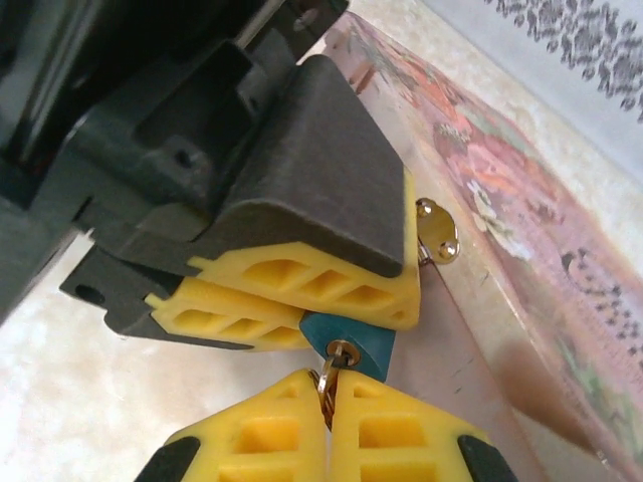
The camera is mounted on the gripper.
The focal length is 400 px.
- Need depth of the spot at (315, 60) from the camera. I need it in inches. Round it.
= 4
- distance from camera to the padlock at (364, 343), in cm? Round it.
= 9
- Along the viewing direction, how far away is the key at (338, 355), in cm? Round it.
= 9
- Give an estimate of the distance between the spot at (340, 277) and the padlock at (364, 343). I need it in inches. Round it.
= 1
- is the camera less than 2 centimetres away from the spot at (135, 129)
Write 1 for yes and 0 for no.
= 0
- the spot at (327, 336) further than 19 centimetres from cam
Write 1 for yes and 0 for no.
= 0
